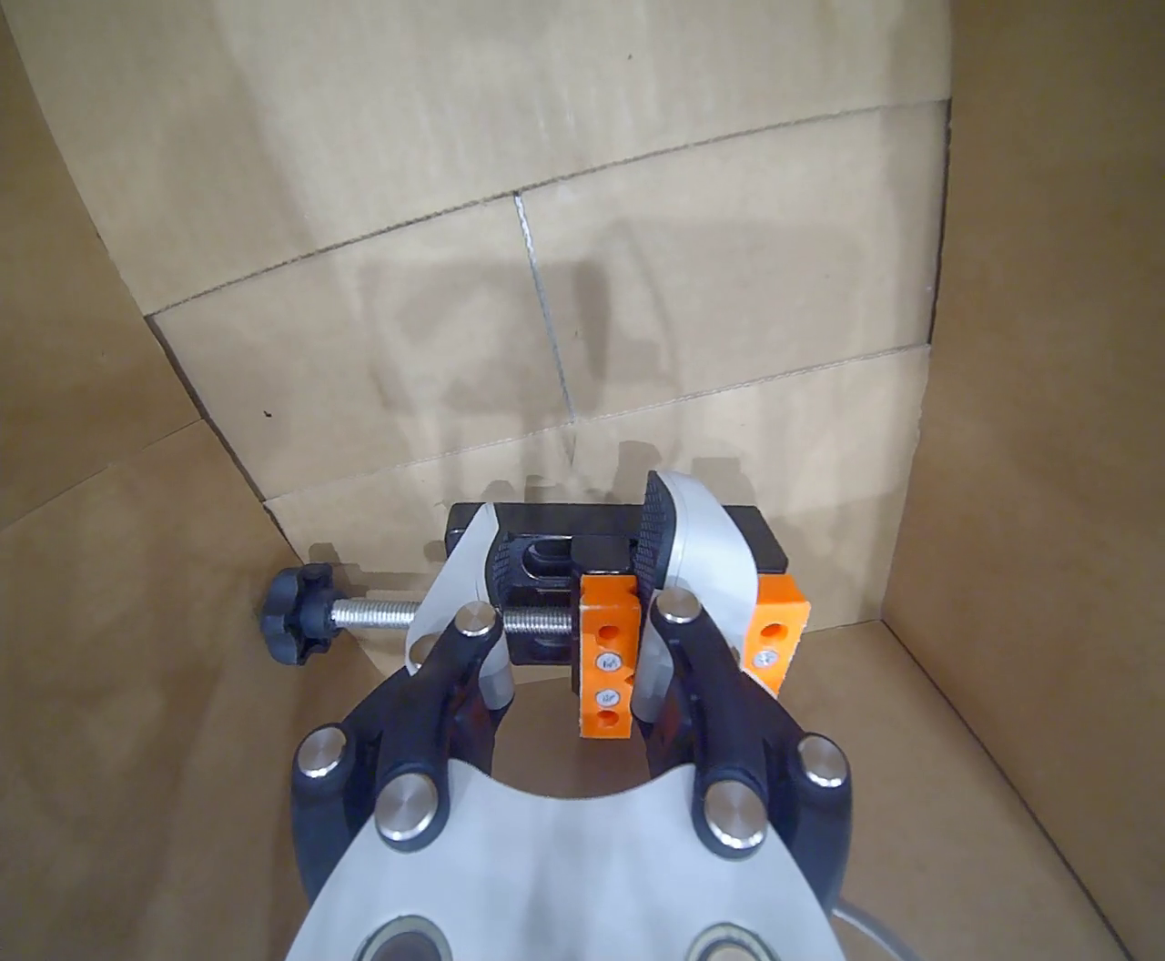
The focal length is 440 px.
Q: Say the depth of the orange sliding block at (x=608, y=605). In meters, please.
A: 0.103 meters
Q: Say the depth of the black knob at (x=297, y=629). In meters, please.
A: 0.145 meters
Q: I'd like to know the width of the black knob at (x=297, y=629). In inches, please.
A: 0.9 inches
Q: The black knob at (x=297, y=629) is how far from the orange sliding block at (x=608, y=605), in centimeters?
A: 11.1 centimeters
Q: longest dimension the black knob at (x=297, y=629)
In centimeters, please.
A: 3.3 centimeters
